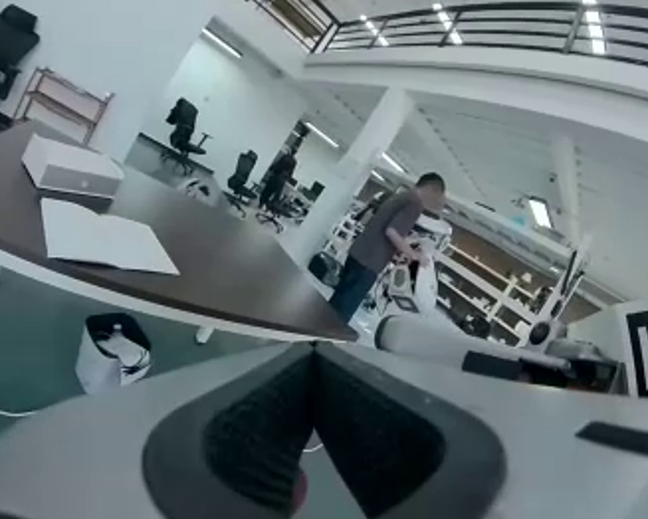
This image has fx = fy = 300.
The open book at [104, 236] lies at roughly 1.9 ft from the camera.
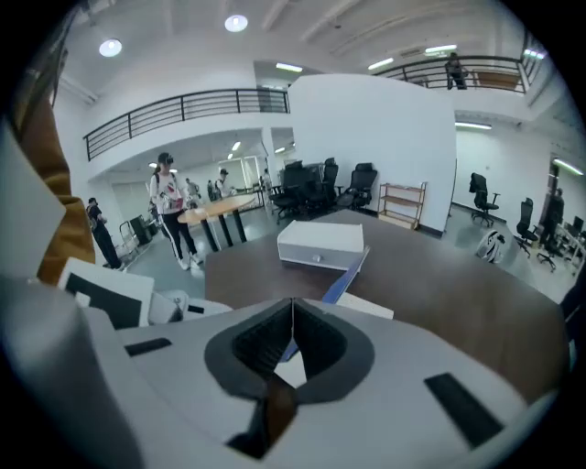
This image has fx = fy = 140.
The white box at [320, 243] lies at roughly 1.3 ft from the camera.
